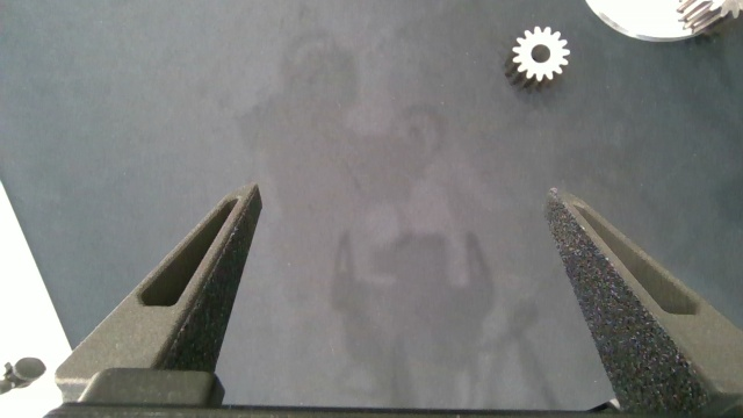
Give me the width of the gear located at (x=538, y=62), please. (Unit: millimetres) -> 39 mm
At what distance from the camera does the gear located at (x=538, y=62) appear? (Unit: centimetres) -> 30.3 cm
